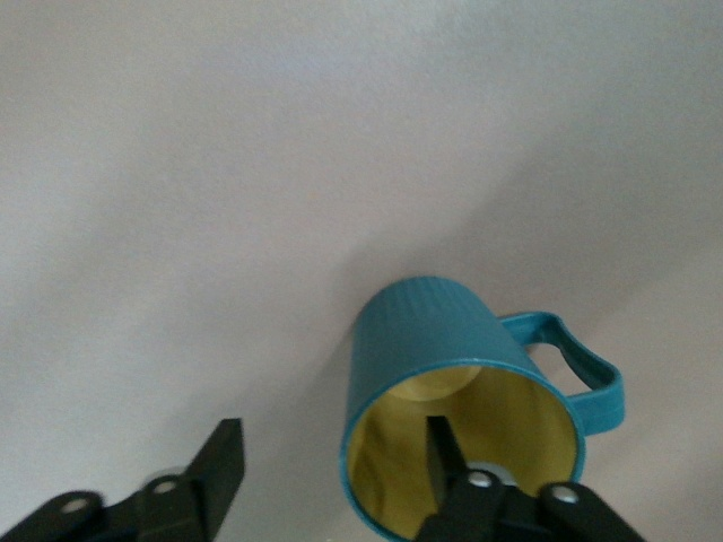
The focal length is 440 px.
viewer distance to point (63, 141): 214 millimeters.
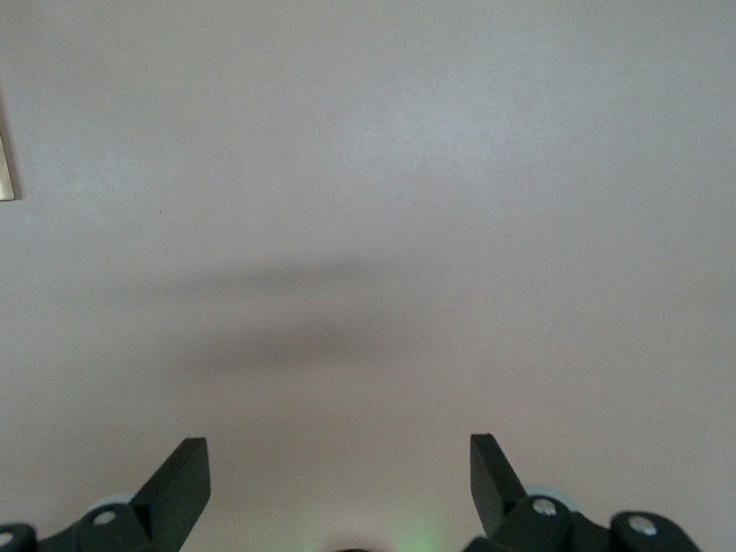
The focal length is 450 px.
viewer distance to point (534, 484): 639 millimeters.
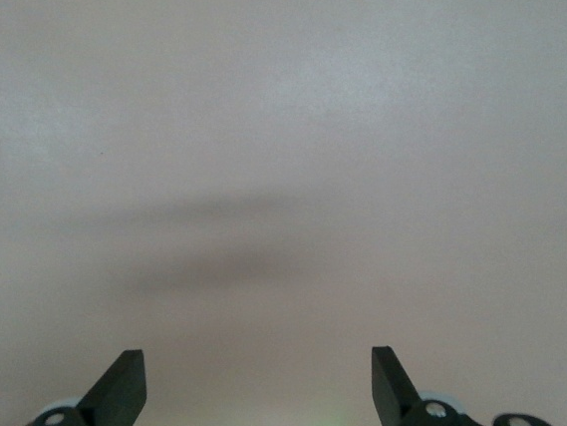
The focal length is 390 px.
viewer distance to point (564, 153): 560 millimeters.
